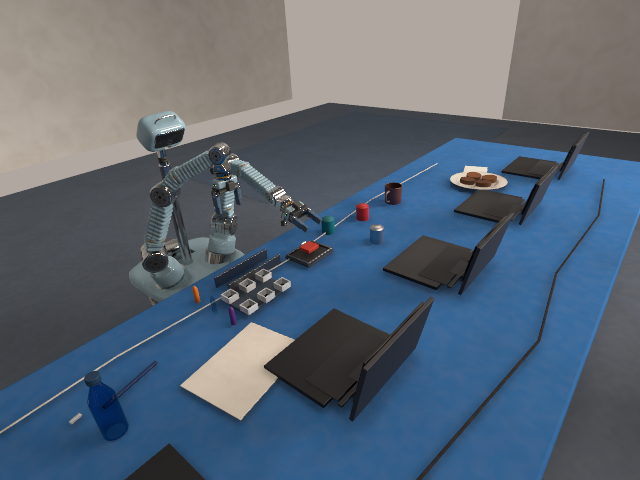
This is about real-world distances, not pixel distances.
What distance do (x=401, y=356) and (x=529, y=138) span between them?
5428 millimetres

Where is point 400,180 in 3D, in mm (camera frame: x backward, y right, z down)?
(-2402, 470, -348)

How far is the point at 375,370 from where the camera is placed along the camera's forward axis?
0.920 metres

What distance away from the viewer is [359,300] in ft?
4.672

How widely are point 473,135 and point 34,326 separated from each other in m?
5.479

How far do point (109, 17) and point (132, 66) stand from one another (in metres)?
0.694

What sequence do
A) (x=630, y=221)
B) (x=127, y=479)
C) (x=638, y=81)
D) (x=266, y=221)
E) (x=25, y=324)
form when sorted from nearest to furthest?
(x=127, y=479) → (x=630, y=221) → (x=25, y=324) → (x=266, y=221) → (x=638, y=81)

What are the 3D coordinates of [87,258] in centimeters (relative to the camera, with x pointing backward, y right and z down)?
(-330.5, -186.9, 14.9)

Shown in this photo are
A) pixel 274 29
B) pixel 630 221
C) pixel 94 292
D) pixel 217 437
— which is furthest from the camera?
pixel 274 29

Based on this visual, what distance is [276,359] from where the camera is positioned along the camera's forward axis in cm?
117.4

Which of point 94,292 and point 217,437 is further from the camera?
point 94,292

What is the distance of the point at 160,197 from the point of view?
5.510 ft

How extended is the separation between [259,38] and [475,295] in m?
8.011

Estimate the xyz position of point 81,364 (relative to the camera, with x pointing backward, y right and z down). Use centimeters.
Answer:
(-122.6, -71.1, 37.1)

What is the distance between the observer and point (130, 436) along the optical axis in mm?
1001

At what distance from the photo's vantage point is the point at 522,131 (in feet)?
19.200

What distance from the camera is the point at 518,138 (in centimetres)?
556.2

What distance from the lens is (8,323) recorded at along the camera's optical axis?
2.619m

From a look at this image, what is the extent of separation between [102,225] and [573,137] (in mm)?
5773

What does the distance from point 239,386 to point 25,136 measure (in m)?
6.110

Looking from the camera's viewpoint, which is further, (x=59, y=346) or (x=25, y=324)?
(x=25, y=324)

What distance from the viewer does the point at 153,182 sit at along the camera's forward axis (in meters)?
4.814

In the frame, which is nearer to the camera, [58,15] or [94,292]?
[94,292]
